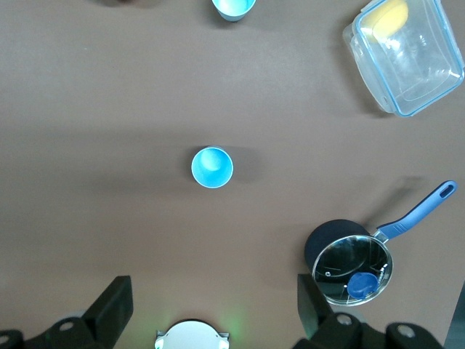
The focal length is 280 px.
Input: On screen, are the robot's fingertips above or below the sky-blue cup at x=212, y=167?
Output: The robot's fingertips appear below the sky-blue cup at x=212, y=167 in the image.
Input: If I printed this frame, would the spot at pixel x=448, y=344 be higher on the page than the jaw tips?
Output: No.
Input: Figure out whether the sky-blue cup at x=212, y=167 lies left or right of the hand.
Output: Should be left.
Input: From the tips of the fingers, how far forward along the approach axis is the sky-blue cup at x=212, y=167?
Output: 43.4 centimeters from the fingertips.
